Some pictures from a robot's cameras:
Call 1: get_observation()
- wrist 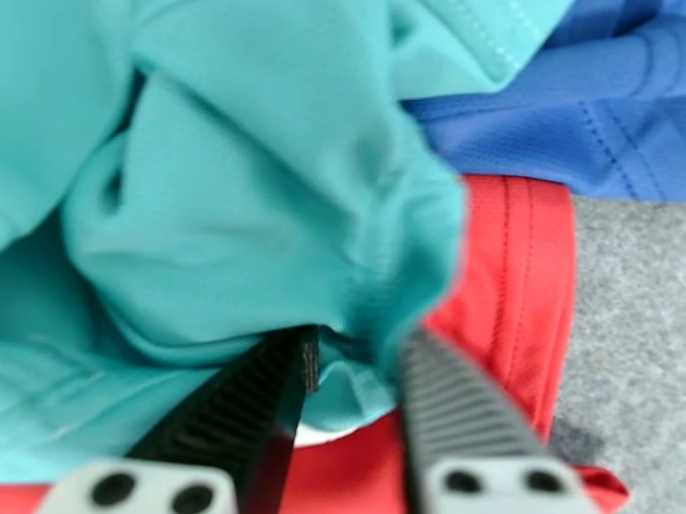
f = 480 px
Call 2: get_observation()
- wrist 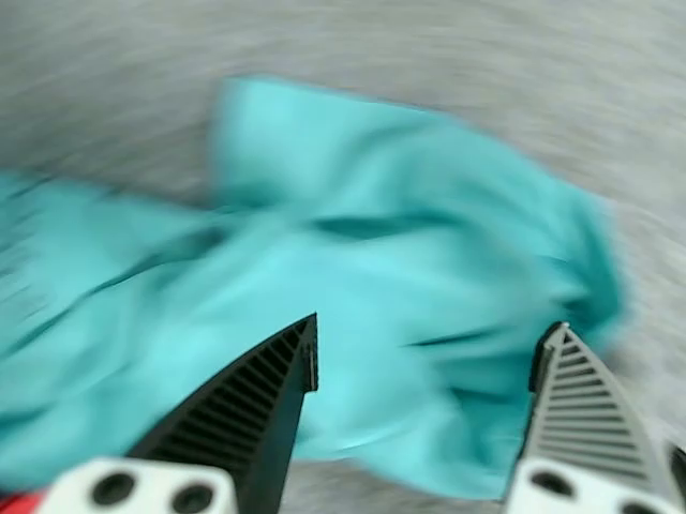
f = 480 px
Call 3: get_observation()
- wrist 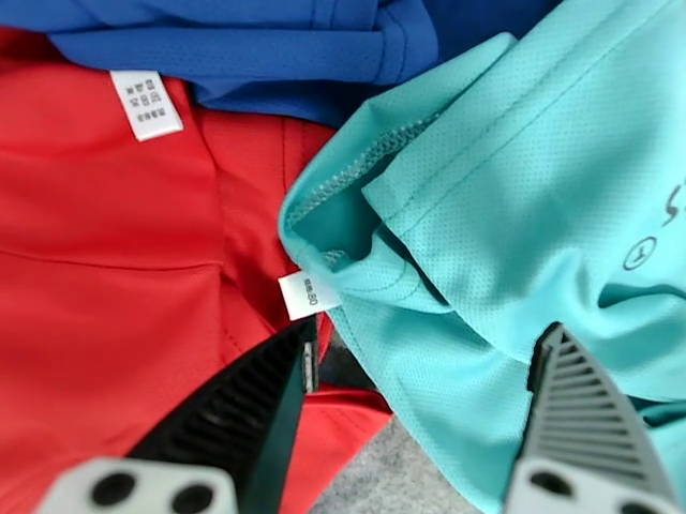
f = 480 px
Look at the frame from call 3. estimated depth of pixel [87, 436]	130 millimeters
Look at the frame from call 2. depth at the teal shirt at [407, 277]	216 millimeters
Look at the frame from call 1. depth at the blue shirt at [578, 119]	121 millimeters
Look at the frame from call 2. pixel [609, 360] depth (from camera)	235 millimeters
